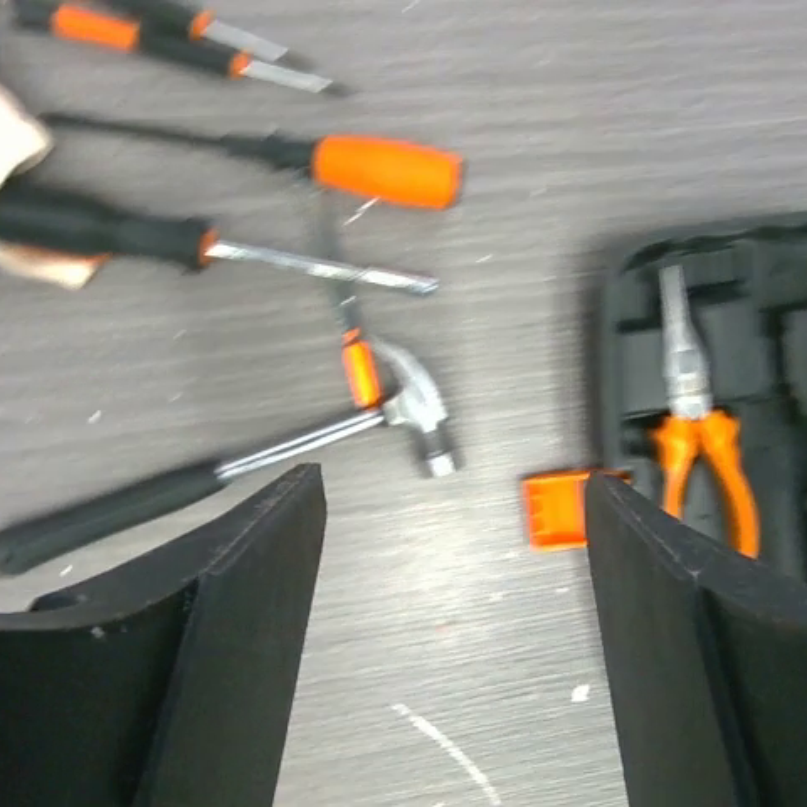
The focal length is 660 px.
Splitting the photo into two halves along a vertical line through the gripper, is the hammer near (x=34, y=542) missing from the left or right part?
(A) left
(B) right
B
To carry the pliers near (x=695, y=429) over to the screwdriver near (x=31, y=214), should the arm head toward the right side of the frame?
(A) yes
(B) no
B
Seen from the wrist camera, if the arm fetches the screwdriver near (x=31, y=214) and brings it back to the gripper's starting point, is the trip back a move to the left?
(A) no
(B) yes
A
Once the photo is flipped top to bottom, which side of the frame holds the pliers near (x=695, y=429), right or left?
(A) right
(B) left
A
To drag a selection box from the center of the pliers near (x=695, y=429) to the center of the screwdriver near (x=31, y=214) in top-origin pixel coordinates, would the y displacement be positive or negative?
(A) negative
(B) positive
A
